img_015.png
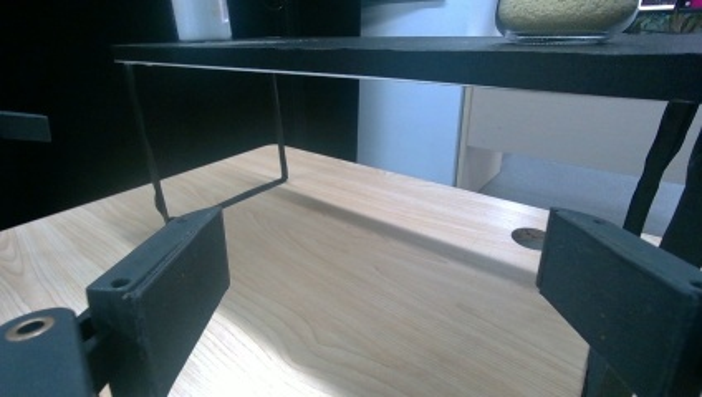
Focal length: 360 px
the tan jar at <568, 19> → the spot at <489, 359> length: 29 cm.
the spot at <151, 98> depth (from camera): 129 cm.
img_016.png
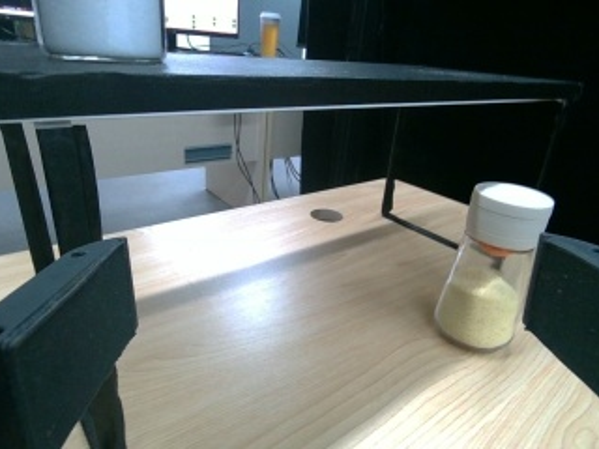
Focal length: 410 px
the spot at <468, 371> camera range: 40 cm.
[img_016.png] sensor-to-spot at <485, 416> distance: 35 cm.
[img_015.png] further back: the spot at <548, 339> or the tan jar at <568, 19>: The spot at <548, 339>.
